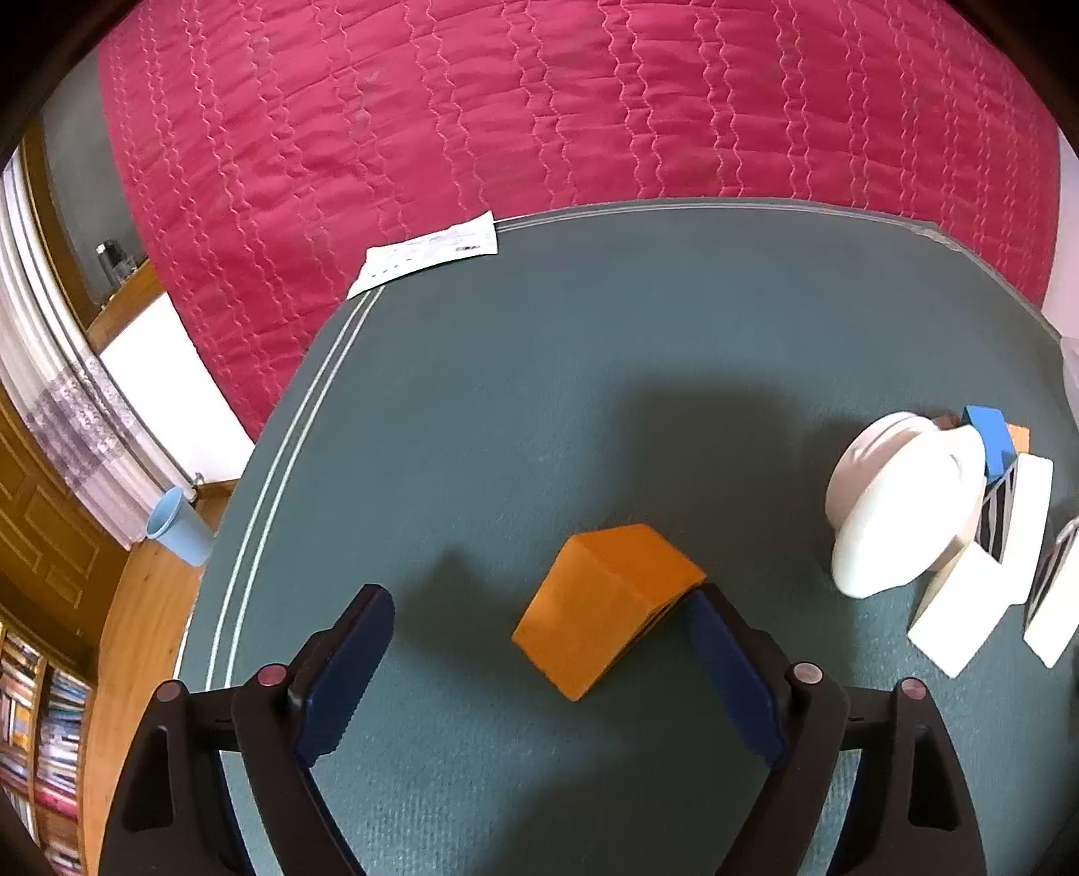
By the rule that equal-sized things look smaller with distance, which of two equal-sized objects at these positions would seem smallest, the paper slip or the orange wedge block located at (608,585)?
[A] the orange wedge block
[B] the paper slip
B
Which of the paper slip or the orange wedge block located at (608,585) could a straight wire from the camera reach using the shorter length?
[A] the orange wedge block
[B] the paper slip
A
